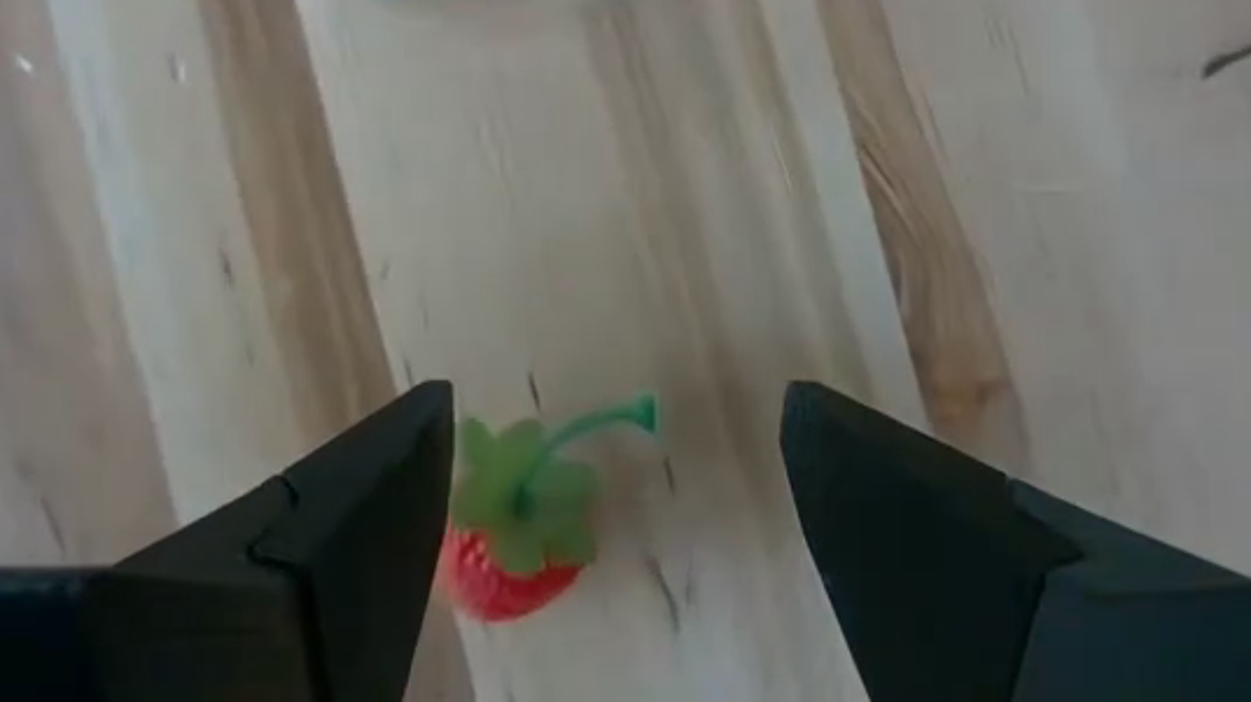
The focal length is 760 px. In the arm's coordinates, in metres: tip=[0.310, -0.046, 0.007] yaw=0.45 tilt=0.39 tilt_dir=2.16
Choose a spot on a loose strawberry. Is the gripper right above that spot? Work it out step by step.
Loose strawberry: at (512, 539)
Going straight down, the gripper lands at: (631, 402)
Gap right in the picture ≈ -0.020 m
Gap up in the picture ≈ -0.024 m
Picture right, in the arm's axes = (cos(yaw), sin(yaw)) = (cos(0.45), sin(0.45)) = (0.900, 0.435)
Picture up, in the arm's axes = (-sin(yaw), cos(yaw)) = (-0.435, 0.900)
Move = gap right × picture right + gap up × picture up = -0.020 × (0.900, 0.435) + (-0.024) × (-0.435, 0.900) = (-0.008, -0.030) m
Goal = tip + move = (0.310, -0.046) + (-0.008, -0.030) = (0.302, -0.076) m
Distance to move = √((-0.008)² + (-0.030)²) = 0.031 m
Lined up (within 0.02 m)? 0.031 ≥ 0.02, so no
